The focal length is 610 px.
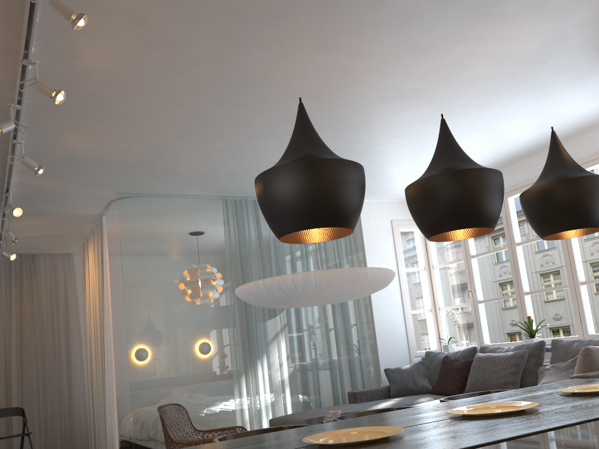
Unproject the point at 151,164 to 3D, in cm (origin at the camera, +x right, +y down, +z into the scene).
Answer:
(-130, -52, 542)

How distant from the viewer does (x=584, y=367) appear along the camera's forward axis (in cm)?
423

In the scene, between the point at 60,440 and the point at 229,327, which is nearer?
the point at 229,327

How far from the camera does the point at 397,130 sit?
17.3 ft

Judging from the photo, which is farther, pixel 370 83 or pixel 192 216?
pixel 192 216

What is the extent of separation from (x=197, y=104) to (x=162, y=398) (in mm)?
3010

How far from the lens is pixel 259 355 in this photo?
6396 mm

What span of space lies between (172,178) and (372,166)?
6.48 ft

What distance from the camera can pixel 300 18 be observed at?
11.1 feet

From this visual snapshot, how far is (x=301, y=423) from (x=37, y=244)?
4.87 metres

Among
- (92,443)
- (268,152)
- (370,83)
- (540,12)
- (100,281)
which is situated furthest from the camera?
(92,443)

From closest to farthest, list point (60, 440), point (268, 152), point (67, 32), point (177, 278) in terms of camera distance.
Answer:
point (67, 32)
point (268, 152)
point (177, 278)
point (60, 440)

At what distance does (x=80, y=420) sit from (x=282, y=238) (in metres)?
6.97

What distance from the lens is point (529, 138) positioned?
586 cm

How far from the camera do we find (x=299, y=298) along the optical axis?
511 cm

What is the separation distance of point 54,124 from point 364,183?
2.97 meters

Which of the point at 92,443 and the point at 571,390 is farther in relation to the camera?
the point at 92,443

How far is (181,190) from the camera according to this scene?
627 cm

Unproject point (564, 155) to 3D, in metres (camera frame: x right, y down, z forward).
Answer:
(1.26, -0.33, 2.91)

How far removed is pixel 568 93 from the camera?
15.9ft

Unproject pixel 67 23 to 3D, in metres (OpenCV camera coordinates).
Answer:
(-1.18, -1.03, 3.19)

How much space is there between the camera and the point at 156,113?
438 cm

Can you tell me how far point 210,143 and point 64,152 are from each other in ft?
3.77
